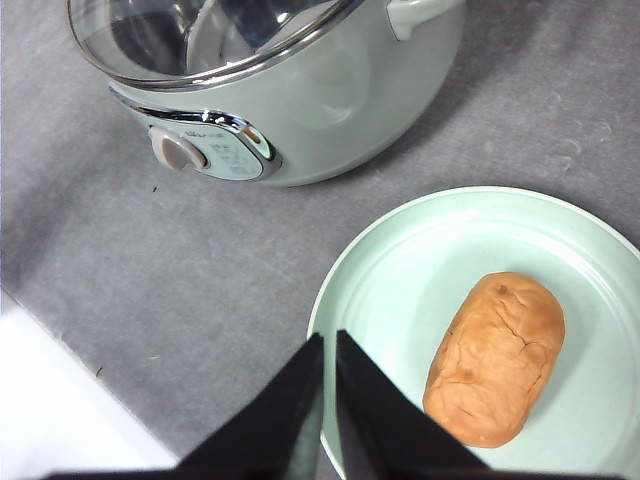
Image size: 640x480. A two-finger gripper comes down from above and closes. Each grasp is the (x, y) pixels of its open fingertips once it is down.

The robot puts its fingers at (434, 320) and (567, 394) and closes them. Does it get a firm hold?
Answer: Yes

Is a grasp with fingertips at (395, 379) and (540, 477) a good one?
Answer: Yes

